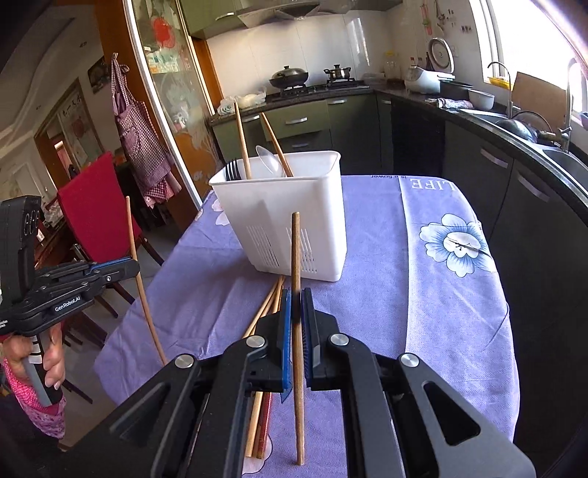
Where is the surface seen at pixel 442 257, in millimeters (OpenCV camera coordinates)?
(219, 21, 278)

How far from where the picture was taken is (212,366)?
7.0cm

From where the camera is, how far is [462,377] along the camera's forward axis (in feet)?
0.512

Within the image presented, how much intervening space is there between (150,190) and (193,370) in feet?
4.795

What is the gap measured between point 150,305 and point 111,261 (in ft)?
0.654

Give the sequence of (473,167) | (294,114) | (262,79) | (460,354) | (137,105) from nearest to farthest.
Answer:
1. (460,354)
2. (473,167)
3. (137,105)
4. (294,114)
5. (262,79)

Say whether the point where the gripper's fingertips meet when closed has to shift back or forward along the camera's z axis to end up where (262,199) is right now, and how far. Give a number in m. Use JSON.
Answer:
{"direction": "forward", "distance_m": 0.099}

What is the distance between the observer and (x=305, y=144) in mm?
1622

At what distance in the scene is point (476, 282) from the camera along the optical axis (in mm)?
230

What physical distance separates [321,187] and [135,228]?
1420 mm

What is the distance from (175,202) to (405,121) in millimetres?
1501

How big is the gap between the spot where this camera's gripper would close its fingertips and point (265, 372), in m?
0.062

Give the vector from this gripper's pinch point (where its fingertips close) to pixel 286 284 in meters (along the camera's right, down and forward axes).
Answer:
(-0.009, 0.022, 0.183)

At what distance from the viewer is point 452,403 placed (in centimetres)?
4.2

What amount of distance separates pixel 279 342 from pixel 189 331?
0.262 metres

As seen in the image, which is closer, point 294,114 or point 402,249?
point 402,249

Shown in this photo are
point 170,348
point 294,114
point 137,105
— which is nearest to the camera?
point 170,348

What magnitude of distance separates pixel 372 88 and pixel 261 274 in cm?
171.0

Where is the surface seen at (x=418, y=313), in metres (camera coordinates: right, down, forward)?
(0.150, 0.084, 0.230)

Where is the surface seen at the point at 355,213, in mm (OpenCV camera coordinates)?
(114, -53, 394)

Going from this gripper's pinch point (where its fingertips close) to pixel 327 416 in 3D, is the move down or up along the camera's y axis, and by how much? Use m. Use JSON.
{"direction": "down", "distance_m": 0.135}

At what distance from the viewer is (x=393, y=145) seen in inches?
52.61

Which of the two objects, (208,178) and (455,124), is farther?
(208,178)

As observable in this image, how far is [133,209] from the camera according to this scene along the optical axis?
80.78 inches

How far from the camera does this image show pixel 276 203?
22.6 cm

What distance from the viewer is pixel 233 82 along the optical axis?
168.6 centimetres

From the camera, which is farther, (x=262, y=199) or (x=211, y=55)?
(x=211, y=55)
